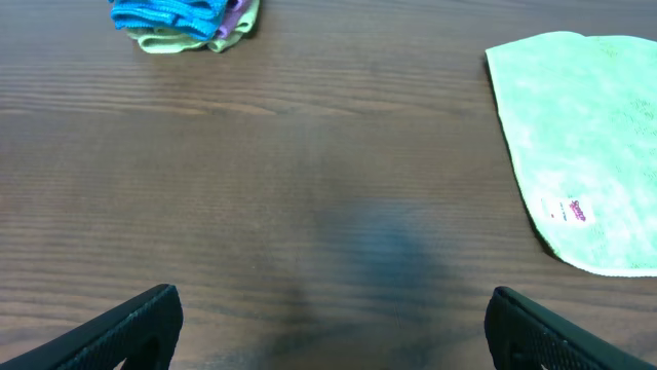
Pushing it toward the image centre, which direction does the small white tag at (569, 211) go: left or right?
left
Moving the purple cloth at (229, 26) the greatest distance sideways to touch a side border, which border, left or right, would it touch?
right
